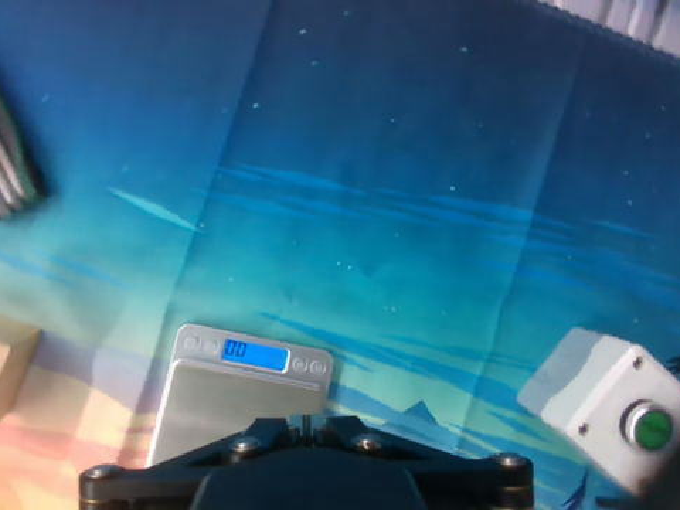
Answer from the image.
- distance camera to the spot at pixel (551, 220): 46 centimeters.
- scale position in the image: (233, 400)
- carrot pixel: No carrot visible.
